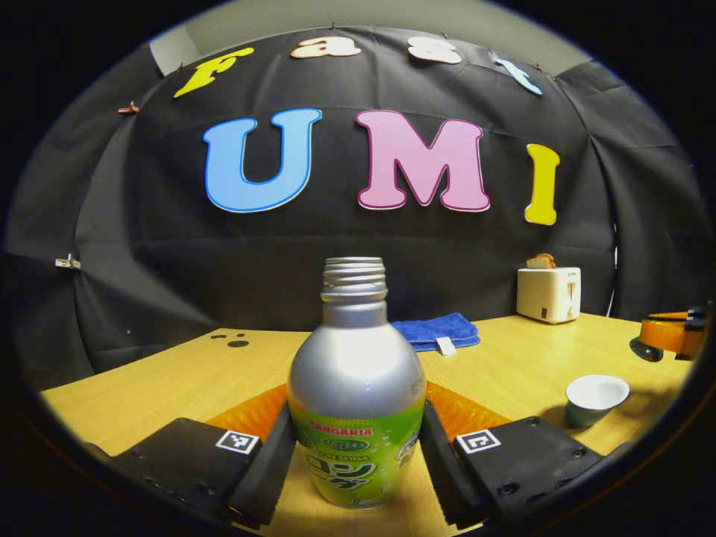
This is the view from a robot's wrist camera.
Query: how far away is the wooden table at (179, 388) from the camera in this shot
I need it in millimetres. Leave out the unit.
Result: 235
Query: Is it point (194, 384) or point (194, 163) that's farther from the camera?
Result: point (194, 163)
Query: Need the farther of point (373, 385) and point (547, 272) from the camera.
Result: point (547, 272)
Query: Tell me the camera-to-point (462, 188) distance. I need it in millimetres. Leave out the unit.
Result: 509
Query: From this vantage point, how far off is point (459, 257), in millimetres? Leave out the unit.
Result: 559
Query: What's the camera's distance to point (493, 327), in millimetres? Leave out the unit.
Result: 527
